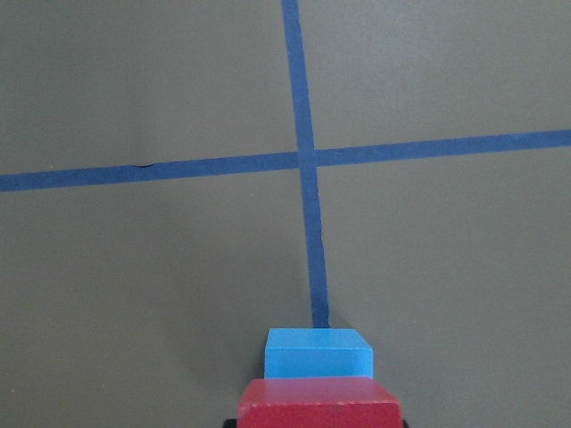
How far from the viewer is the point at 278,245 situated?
0.784 ft

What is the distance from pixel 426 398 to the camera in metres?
0.231

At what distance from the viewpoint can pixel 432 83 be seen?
0.249 meters

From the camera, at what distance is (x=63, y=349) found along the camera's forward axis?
0.762 ft

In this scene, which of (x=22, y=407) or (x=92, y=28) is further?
(x=92, y=28)

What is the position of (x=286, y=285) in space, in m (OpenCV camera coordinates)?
(0.001, 0.040, 0.237)

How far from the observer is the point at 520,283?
0.779 ft

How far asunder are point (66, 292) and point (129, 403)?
0.072 meters

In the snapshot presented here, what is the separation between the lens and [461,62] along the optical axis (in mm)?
250

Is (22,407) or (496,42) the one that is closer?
(22,407)

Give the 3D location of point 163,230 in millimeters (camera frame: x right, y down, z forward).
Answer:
(-70, 8, 239)

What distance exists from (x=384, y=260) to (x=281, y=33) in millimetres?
150

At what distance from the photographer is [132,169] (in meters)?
0.243

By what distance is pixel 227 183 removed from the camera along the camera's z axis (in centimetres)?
24.2

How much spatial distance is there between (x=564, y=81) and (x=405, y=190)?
0.120 m

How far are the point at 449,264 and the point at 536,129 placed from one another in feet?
0.320

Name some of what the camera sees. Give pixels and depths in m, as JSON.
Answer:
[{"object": "red block", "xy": [318, 402], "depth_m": 0.137}, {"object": "blue block", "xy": [318, 352], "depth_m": 0.186}]
